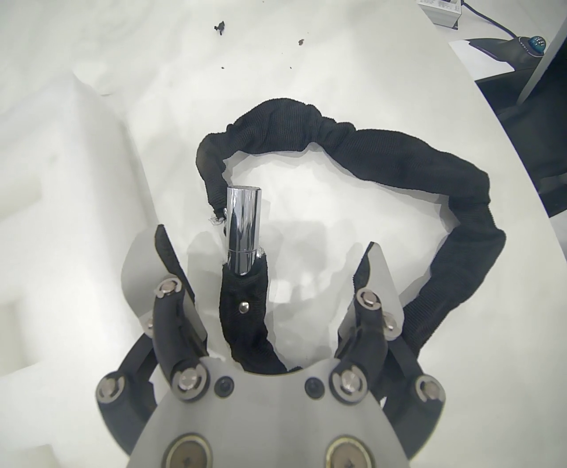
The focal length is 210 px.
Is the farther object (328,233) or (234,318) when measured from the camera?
(328,233)

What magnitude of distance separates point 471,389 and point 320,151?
7.49 inches

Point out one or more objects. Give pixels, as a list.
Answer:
- small white box (440, 11)

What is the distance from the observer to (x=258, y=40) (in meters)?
0.176

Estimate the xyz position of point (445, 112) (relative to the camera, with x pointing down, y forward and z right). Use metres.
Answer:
(-0.098, 0.156, 0.137)

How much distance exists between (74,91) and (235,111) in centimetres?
11.2

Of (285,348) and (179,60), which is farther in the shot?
(179,60)

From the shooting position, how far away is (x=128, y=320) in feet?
0.375

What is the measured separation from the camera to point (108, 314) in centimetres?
11.4

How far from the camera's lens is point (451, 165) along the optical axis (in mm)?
123

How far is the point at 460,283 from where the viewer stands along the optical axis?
11.9 centimetres

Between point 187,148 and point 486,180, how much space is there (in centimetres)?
20.5

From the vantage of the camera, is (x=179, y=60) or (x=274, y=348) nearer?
(x=274, y=348)

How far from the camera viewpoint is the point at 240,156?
16.0cm

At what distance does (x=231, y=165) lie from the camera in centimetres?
15.9

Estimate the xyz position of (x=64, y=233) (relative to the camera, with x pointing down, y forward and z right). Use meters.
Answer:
(-0.003, 0.123, -0.126)

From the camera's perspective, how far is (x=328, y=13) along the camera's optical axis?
0.177 m

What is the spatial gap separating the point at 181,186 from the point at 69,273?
89 mm
